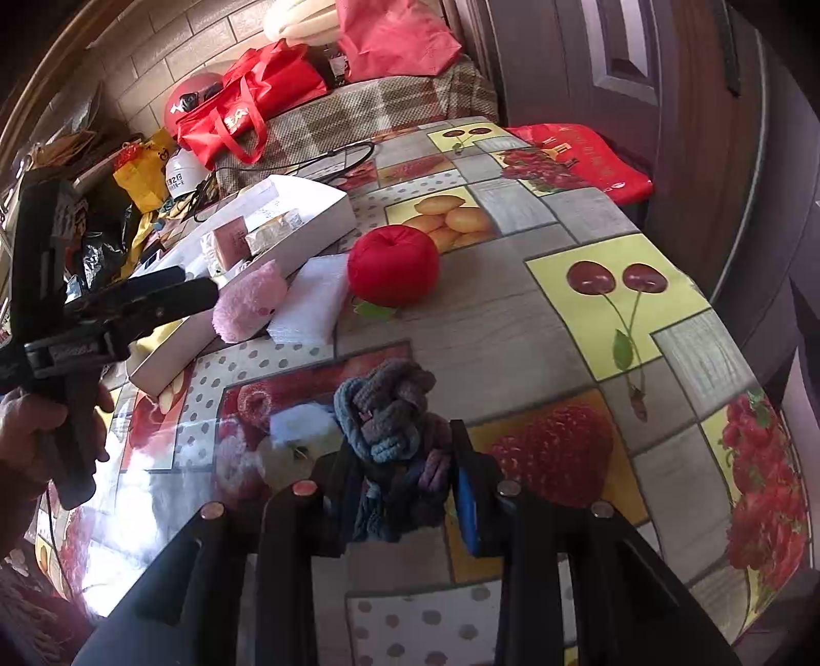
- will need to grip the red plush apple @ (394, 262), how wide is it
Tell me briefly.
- Approximately 6.4 cm.
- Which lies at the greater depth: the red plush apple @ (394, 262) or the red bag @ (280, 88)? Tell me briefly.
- The red bag, I'd say.
